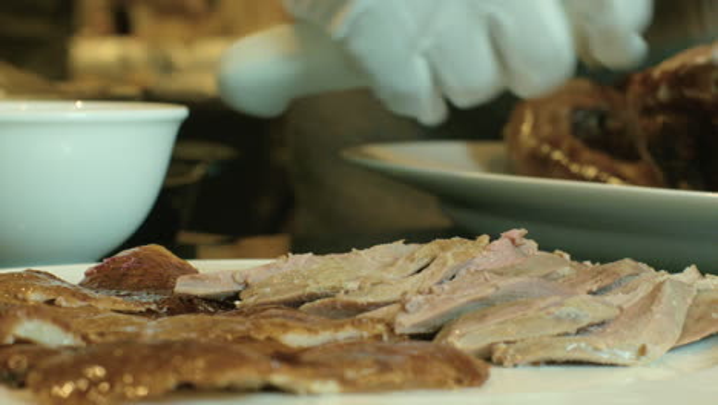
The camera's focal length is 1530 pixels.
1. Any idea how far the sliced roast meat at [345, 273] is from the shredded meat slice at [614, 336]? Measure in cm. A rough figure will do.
approximately 8 cm
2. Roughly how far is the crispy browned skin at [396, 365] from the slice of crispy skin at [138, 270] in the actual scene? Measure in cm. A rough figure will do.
approximately 13 cm
